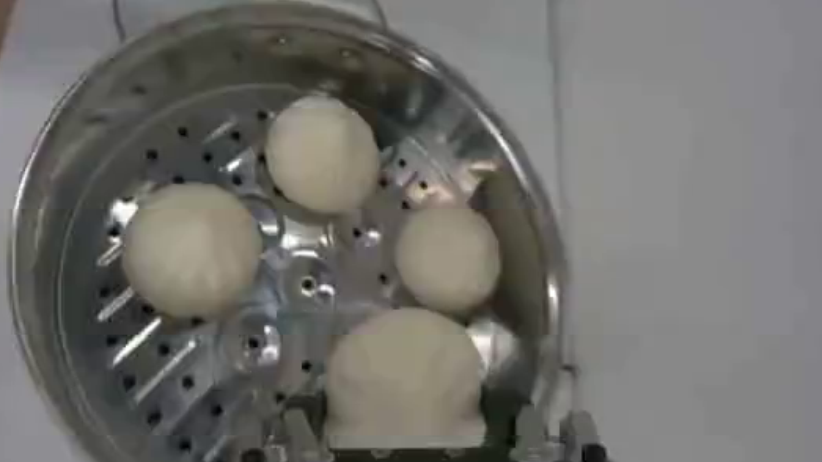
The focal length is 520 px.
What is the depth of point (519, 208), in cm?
33.7
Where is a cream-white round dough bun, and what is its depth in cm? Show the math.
Pixel: (194, 238)
Edge pixels: (124, 249), (261, 249)
Apparent size = 261 - 124 = 137 px
True size ≈ 7.1 cm
Distance from the camera = focal length · true size / apparent size = 520 · 7.1 / 137 = 26.9 cm
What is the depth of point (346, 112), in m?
0.327
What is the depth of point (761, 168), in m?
0.554
